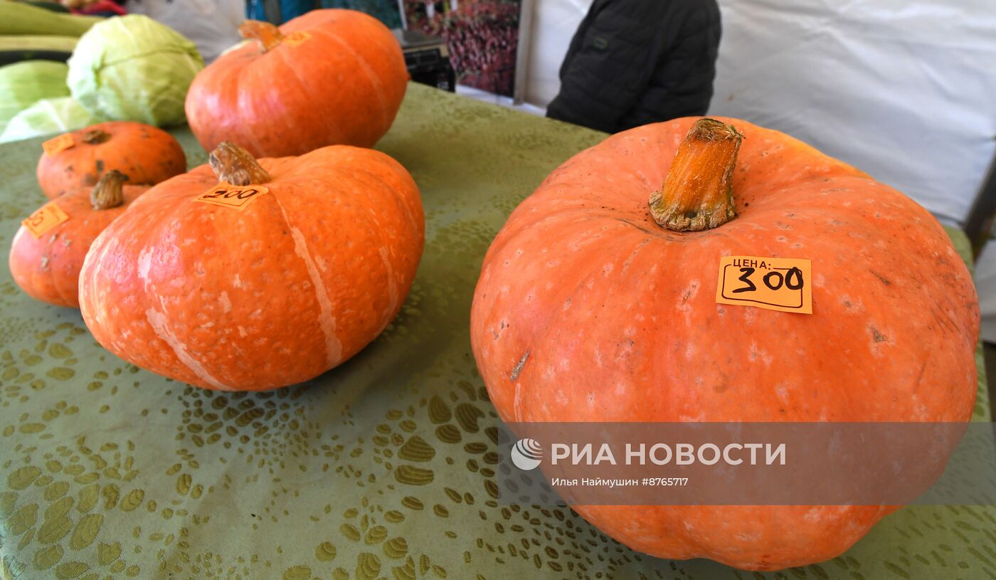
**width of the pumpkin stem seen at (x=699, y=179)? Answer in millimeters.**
Something like 43 mm.

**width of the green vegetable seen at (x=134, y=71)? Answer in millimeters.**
Something like 208 mm.

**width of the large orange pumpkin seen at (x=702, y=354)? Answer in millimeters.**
Something like 289 mm.

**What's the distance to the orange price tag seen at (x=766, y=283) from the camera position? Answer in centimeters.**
Roughly 34.4 cm.

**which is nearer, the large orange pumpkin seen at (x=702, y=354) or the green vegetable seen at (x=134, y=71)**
I'd say the large orange pumpkin.

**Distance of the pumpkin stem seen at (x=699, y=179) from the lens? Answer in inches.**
Close to 15.9 in.

